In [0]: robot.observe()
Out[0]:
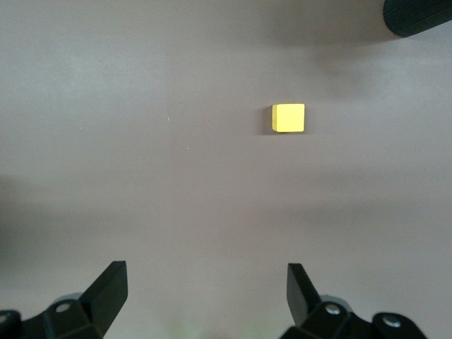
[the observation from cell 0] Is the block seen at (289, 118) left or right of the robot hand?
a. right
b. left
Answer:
a.
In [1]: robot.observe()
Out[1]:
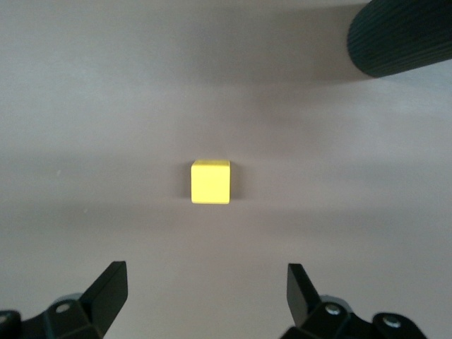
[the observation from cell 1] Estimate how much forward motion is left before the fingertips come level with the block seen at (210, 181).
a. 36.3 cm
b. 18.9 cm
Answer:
b.
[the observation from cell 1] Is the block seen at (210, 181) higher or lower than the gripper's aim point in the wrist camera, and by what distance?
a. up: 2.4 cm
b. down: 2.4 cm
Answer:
a.
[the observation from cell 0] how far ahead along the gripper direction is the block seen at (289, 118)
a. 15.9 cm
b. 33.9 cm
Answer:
b.
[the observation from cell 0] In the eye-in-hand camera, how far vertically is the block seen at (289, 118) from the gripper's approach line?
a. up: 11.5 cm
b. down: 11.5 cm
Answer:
a.
